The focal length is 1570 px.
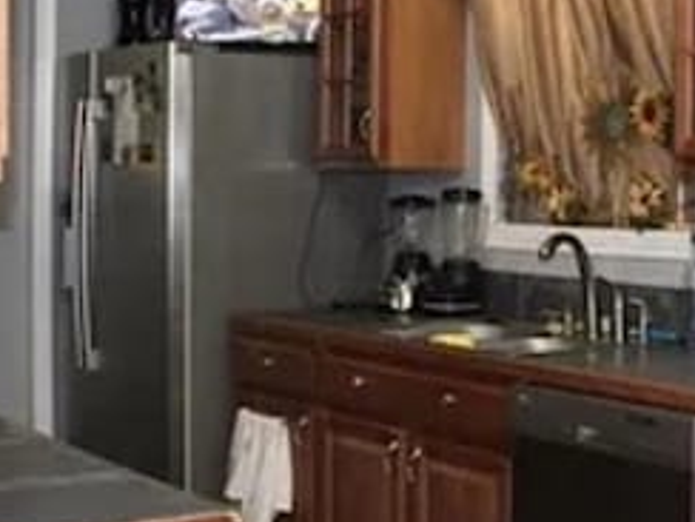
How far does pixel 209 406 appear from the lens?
194 inches

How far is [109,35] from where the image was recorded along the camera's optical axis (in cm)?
576

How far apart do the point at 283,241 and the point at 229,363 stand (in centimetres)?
44

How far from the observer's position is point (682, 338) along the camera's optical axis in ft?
13.6

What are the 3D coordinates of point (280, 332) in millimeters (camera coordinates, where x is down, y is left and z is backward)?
(211, 198, -4680)

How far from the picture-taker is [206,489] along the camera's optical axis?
496 cm

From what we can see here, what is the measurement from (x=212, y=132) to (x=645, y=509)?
2.13 metres

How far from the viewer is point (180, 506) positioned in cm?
229

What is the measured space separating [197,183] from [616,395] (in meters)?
1.88

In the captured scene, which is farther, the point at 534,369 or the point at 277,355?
the point at 277,355

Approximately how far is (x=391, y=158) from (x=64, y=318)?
1529 mm

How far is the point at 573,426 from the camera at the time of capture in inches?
138

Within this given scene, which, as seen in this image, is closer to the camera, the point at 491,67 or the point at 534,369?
the point at 534,369

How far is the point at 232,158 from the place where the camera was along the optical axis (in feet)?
16.3

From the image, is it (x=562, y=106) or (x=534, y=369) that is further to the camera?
(x=562, y=106)

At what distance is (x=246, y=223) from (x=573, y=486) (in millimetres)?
1802

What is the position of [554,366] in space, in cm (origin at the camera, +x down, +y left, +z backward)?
(24, -48, -363)

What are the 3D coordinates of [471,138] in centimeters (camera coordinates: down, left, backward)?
(-39, -39, -497)

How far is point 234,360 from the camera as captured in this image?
4913 mm

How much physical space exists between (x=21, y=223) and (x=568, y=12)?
226 centimetres

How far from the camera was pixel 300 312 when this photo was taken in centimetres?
495
